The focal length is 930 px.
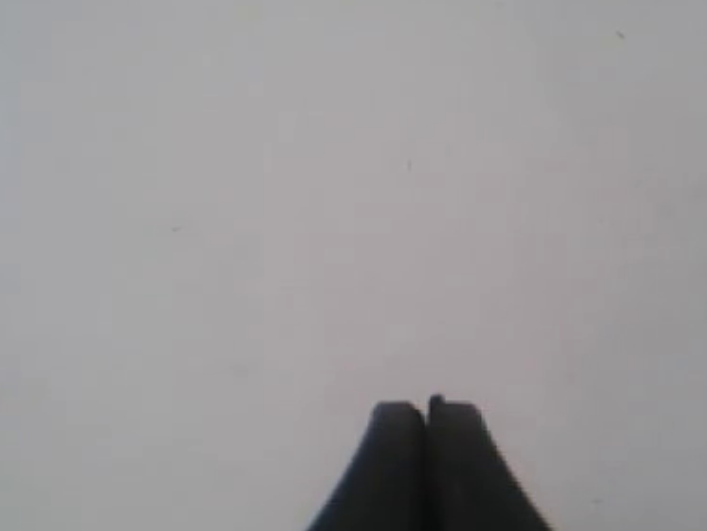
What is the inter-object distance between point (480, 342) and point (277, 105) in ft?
0.485

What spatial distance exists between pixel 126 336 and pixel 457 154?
0.140 meters

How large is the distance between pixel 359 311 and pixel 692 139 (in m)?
0.153

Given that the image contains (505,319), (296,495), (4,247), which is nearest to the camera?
(296,495)

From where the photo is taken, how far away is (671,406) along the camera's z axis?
0.271 metres

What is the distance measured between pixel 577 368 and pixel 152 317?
13.6 centimetres

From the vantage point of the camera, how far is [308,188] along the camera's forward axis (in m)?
0.348

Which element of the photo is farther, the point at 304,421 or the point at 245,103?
the point at 245,103

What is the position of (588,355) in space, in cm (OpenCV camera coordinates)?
(7.3, 2.8, 28.6)

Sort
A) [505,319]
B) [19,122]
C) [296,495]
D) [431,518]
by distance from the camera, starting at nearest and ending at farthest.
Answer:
[431,518] → [296,495] → [505,319] → [19,122]

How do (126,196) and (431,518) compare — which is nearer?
(431,518)

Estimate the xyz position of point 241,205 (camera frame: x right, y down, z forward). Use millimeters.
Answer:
(-41, -22, 344)

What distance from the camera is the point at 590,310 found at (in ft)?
0.979

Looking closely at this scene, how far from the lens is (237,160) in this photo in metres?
0.362

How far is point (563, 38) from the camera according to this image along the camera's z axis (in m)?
0.406

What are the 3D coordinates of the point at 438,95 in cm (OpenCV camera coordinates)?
(3.5, -7.1, 38.4)

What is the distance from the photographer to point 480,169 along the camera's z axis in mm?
350

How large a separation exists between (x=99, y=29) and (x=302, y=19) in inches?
3.63

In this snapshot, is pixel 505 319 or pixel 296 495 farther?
pixel 505 319

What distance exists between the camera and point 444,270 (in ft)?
1.033

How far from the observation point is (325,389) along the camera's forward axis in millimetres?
283

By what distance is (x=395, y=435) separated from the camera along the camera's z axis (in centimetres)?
10.6

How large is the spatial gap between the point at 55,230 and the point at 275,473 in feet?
0.435
